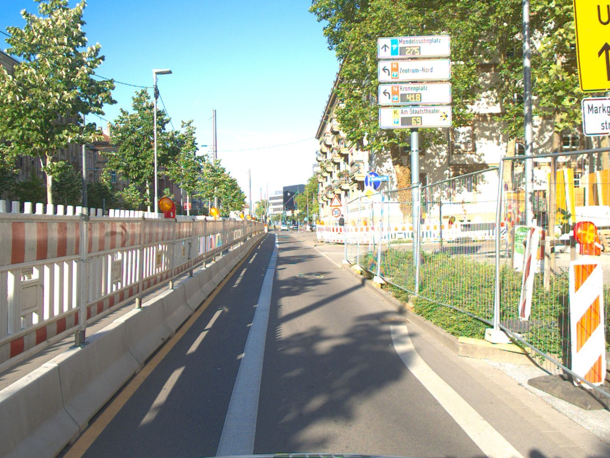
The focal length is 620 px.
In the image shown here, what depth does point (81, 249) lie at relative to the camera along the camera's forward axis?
16.5ft

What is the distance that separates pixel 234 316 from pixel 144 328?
3.24 metres

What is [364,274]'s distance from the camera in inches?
674

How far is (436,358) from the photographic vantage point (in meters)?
7.28

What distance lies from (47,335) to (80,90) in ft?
29.5

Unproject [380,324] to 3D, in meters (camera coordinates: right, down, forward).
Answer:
(1.18, 1.41, 9.62)

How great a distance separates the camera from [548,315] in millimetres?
6708

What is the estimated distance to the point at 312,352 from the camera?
7.48m

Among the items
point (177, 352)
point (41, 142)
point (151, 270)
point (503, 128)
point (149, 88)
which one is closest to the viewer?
point (177, 352)

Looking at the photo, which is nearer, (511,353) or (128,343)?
(128,343)

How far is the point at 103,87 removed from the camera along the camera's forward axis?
12.4 metres

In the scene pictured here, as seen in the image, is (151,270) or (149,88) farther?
(149,88)

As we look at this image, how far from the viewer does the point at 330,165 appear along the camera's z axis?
79.0 m

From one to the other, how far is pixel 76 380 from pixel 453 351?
4690mm

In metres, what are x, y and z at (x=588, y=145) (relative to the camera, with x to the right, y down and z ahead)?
(18.98, -5.29, 41.67)

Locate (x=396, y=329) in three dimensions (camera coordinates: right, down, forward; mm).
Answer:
(1341, 1413, 9103)

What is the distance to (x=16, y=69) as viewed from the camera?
12076mm

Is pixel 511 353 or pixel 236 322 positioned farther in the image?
pixel 236 322

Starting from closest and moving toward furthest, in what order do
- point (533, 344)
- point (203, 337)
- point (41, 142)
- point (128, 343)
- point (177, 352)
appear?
point (128, 343) < point (533, 344) < point (177, 352) < point (203, 337) < point (41, 142)

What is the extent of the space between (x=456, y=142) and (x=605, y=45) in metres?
37.1

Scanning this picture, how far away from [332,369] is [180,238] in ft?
13.8

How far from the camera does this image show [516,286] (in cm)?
840

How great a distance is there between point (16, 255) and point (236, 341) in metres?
4.54
